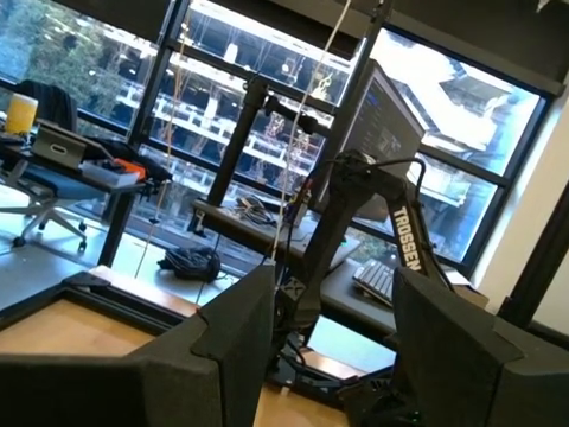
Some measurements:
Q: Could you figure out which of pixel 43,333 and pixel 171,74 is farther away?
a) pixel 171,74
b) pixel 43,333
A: a)
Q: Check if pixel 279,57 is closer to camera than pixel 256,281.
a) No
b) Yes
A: a)
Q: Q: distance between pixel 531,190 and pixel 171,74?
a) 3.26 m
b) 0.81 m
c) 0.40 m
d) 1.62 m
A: a)
